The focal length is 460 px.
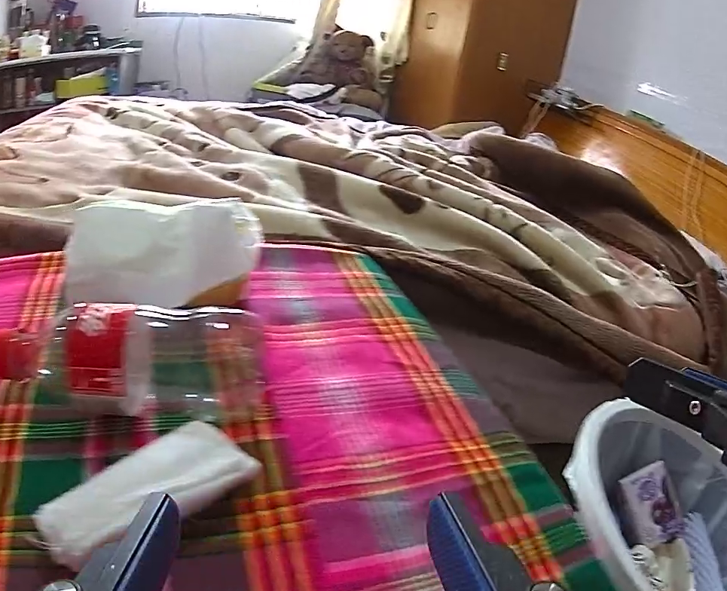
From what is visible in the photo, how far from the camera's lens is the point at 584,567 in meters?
0.20

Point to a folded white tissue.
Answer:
[149,484]

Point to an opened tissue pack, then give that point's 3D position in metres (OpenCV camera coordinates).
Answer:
(158, 261), at (-0.136, -0.027, 0.292)

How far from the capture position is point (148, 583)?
73 mm

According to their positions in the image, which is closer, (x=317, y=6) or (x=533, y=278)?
(x=533, y=278)

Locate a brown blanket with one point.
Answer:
(384, 193)

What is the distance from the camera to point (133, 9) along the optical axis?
1968 millimetres

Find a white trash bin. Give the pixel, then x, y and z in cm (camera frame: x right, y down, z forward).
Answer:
(580,457), at (15.3, 10.3, 28.3)

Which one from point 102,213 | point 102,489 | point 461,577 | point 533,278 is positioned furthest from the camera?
point 533,278

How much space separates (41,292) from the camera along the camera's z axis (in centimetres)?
29.7

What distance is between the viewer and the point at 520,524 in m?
0.22

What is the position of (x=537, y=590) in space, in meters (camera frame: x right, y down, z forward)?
(0.035, 0.053, 0.070)

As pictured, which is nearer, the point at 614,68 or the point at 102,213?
the point at 102,213

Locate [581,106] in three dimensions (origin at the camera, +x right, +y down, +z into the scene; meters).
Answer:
(0.935, -0.831, 1.709)

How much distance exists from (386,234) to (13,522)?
1.808ft

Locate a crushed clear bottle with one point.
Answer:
(143, 359)

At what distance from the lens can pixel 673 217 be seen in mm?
1316

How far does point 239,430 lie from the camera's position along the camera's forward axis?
0.775ft

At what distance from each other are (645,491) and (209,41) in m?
2.69

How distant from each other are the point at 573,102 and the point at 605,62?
0.32 m

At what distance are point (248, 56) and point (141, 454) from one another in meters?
2.63

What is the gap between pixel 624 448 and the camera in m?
0.36
